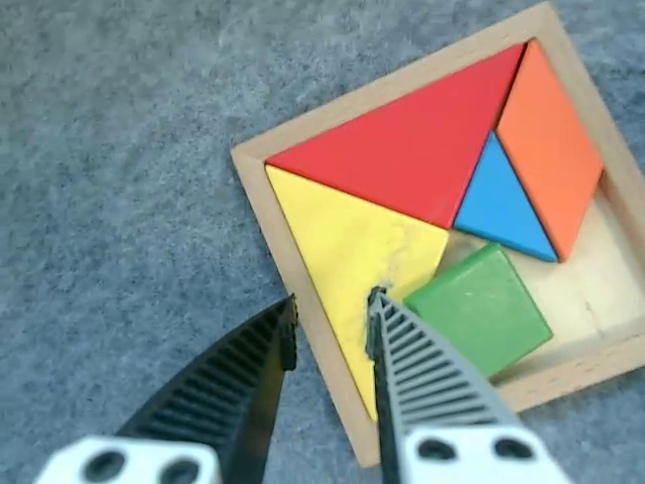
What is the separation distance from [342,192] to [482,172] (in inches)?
1.79

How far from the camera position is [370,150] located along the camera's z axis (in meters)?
0.153

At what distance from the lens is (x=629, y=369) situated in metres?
0.138

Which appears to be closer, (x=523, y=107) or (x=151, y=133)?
(x=523, y=107)

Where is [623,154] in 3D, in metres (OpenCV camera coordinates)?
(0.094, -0.027, 0.143)

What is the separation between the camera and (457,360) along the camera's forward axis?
0.096 metres

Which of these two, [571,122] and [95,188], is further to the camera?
[95,188]

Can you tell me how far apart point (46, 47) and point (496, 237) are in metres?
0.189

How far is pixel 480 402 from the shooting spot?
84mm

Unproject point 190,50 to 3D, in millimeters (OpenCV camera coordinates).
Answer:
(-51, -74, 176)

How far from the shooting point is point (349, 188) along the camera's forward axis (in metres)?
0.153

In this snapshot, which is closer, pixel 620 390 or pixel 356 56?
pixel 620 390

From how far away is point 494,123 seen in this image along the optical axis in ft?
0.487

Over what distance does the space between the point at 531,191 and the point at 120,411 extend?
0.163 meters

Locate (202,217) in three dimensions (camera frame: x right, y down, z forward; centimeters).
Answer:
(-4.5, -0.9, 17.0)

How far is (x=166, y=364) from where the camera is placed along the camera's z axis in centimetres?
16.8

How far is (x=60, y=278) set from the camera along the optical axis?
17.6 centimetres

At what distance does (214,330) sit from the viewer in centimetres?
16.6

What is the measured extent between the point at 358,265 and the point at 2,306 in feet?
0.464

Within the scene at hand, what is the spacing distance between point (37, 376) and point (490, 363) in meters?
0.164

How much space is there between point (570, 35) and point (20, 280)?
222mm
